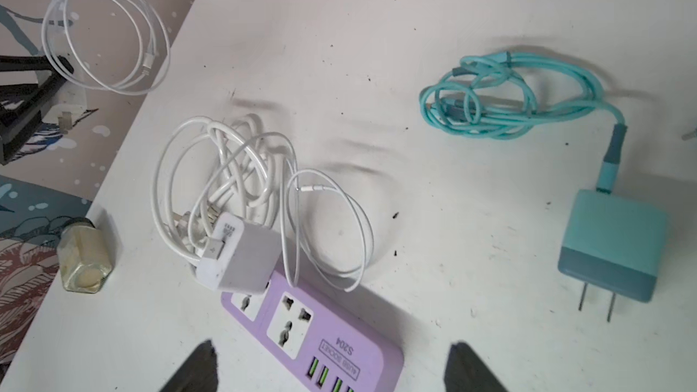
**Sideways adjustment for the white plug @ 242,254?**
Centering the tool tip on the white plug @ 242,254 calls for a sideways translation of 6.8 centimeters to the left.

**In the approach direction, what's the distance between the fingertips and the purple power strip?**
The purple power strip lies ahead of the gripper tips, along the gripper axis, by 10.4 centimeters.

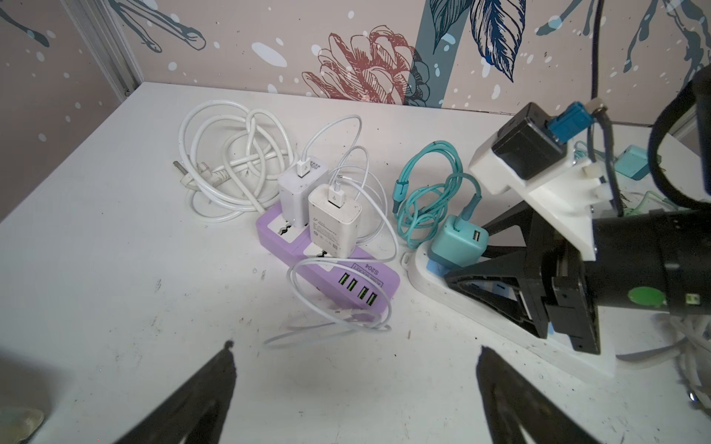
**Sideways adjustment for the white power strip @ 591,367?**
Centering the tool tip on the white power strip @ 591,367 calls for a sideways translation of 20.9 centimeters to the right.

**In the approach direction, what's the distance between the fingertips and the teal plug @ 457,247?**
The teal plug @ 457,247 lies ahead of the gripper tips, along the gripper axis, by 13.1 centimeters.

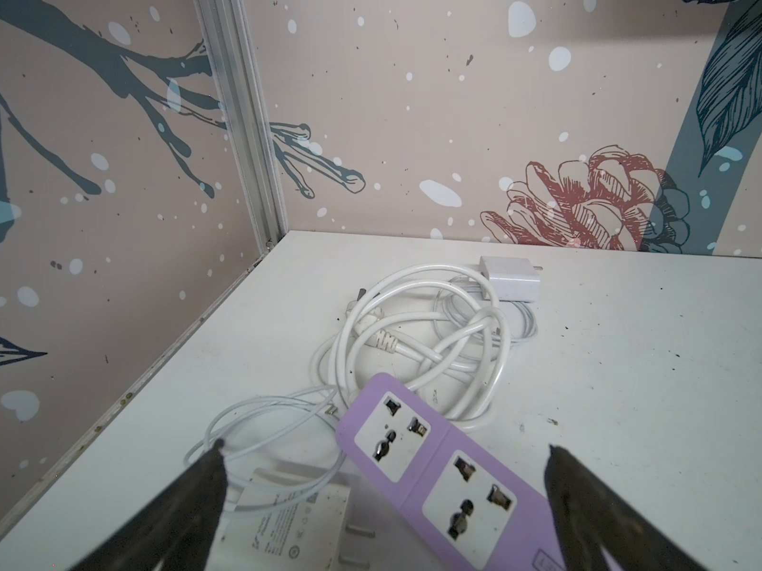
**Sideways adjustment for the lilac power strip @ 475,510?**
Centering the tool tip on the lilac power strip @ 475,510 calls for a sideways translation of 4.4 centimeters to the right.

**In the approach direction, what's the distance between the fingertips and the lilac power strip @ 475,510?**
The lilac power strip @ 475,510 lies ahead of the gripper tips, along the gripper axis, by 2.8 centimeters.

